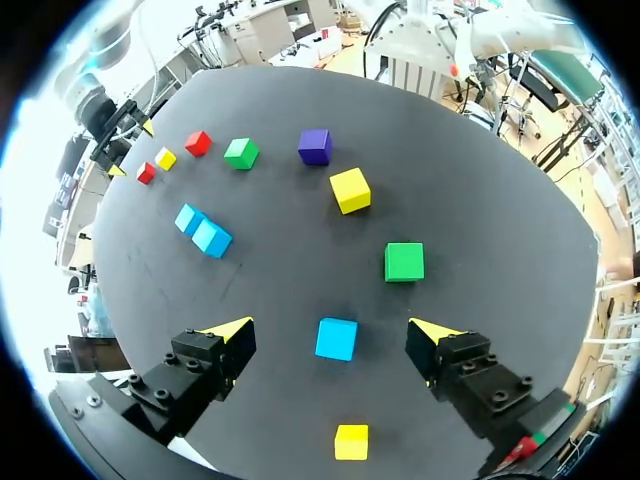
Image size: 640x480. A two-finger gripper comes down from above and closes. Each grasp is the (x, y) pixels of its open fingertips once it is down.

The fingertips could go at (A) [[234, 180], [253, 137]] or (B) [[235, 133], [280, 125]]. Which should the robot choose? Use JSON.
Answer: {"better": "A", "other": "misses"}

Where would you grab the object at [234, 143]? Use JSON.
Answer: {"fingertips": [[235, 181], [252, 137]]}

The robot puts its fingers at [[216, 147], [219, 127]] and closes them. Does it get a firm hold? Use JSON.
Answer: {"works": false, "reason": "misses"}

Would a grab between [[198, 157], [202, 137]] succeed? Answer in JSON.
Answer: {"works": true}

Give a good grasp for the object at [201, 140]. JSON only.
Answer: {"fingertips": [[188, 157], [214, 134]]}

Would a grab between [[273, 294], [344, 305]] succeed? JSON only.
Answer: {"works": false, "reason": "slips"}

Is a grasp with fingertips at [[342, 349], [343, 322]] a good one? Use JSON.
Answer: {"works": false, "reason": "too_narrow"}

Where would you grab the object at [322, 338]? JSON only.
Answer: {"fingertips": [[311, 331], [367, 339]]}

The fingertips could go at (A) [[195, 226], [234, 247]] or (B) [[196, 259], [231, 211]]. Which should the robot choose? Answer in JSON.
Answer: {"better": "B", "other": "blocked"}

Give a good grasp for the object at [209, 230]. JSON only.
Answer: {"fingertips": [[203, 266], [233, 215]]}

